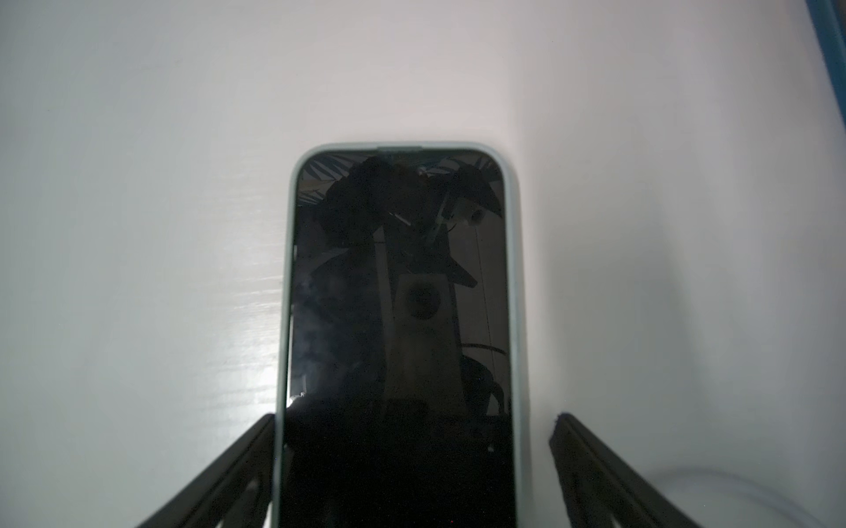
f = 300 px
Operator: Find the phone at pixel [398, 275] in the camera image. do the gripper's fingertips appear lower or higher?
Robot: lower
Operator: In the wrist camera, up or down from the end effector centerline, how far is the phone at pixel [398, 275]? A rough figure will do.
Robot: 40 mm up
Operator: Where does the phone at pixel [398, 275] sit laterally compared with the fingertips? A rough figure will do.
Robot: 7 mm to the left
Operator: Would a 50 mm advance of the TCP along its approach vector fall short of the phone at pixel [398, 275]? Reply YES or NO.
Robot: NO
